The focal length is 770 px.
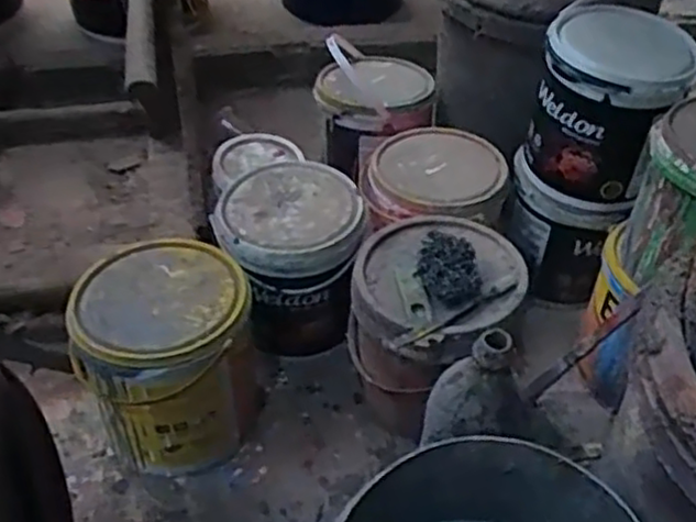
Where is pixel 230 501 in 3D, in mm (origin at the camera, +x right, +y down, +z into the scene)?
(-128, 266, 874)

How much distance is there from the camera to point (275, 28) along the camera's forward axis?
68.02 inches

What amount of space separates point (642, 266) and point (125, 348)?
0.55 metres

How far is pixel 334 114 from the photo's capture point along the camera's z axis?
112.8 centimetres

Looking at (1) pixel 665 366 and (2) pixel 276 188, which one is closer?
(1) pixel 665 366

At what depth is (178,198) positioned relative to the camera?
3.798ft

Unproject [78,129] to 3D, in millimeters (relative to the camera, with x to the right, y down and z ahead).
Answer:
(-467, -231, 1376)

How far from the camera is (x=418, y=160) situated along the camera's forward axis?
3.330ft

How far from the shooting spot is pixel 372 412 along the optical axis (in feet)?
3.12

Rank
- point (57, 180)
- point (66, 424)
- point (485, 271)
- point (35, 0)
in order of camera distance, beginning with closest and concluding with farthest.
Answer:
point (485, 271)
point (66, 424)
point (57, 180)
point (35, 0)

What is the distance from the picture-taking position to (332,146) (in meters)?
1.20

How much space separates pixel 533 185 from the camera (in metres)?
0.99

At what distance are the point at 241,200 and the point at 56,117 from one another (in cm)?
59.1

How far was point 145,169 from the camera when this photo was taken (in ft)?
4.15

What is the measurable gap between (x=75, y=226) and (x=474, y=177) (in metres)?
0.61

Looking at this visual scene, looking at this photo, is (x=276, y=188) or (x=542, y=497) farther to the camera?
(x=276, y=188)

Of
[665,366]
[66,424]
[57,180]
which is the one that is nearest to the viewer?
[665,366]

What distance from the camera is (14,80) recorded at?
1.39 meters

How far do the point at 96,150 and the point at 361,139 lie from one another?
0.51m

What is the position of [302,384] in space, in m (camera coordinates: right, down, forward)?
(-0.056, 0.157, 0.996)

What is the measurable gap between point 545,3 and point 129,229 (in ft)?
2.22

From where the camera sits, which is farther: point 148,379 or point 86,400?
point 86,400

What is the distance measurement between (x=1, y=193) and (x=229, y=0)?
1069mm
